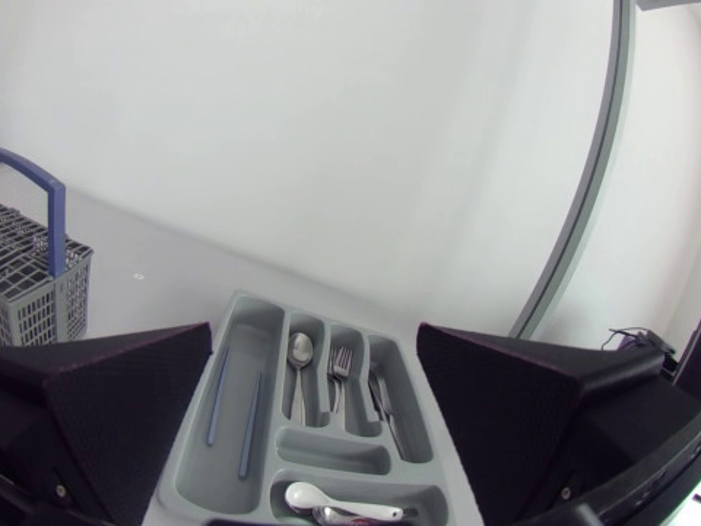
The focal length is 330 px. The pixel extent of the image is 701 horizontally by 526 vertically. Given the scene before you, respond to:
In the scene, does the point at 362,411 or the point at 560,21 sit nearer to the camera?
the point at 362,411

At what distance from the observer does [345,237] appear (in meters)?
0.802

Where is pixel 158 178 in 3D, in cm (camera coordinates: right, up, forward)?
(-47.2, 20.6, 70.4)

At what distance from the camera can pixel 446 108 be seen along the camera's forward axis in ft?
2.351

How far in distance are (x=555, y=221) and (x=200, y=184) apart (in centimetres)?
97.9

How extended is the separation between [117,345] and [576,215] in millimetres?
771

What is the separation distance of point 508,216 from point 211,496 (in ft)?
2.886

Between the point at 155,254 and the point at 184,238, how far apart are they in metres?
0.139

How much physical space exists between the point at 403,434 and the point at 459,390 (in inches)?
14.56

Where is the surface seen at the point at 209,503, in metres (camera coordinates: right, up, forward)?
(-0.118, -0.219, 0.220)

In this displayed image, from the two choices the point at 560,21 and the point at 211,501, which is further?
the point at 560,21

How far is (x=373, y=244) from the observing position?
81.5cm

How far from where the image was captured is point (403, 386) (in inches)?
18.22

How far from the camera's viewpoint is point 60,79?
55.7cm

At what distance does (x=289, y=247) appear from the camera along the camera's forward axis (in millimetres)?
798

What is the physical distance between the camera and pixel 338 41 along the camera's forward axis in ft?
2.101

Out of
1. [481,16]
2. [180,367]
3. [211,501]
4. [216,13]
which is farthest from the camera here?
[481,16]

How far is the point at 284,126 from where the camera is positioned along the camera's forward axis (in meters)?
0.699

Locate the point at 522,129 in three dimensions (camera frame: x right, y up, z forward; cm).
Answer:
(46.4, 34.4, 74.7)

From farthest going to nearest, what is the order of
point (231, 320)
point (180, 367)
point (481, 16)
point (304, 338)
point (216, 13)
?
point (481, 16), point (216, 13), point (304, 338), point (231, 320), point (180, 367)

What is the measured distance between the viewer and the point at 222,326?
1.311 ft

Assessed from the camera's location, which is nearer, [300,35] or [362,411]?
[362,411]

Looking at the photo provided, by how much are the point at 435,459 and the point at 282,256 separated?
0.597 meters
